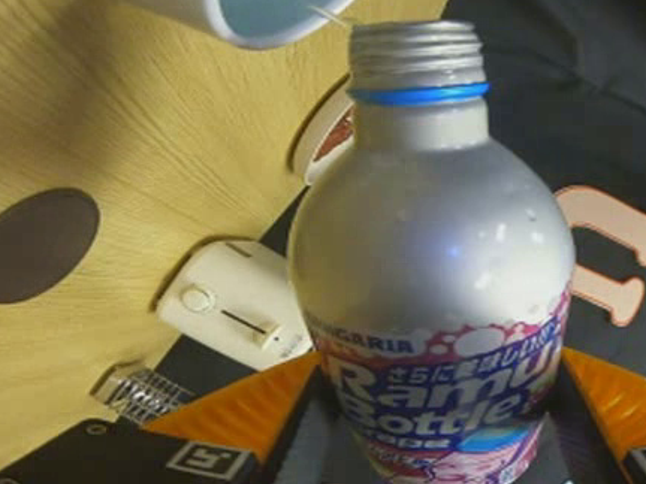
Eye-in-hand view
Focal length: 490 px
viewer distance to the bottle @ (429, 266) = 89 millimetres
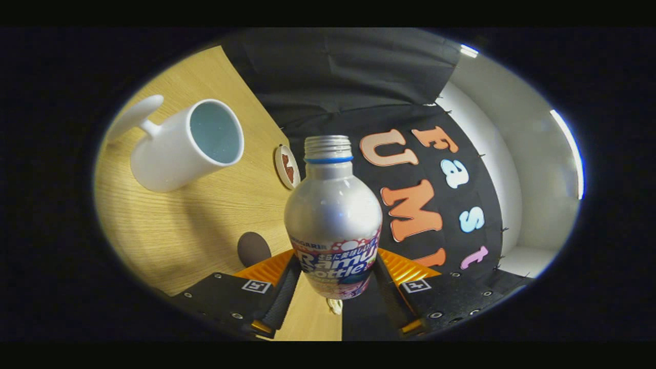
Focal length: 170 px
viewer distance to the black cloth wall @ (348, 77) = 644 millimetres
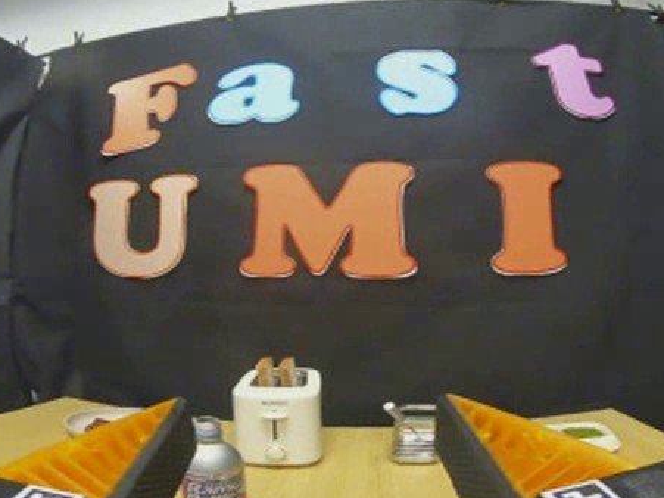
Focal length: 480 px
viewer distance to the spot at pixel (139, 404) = 1008 millimetres
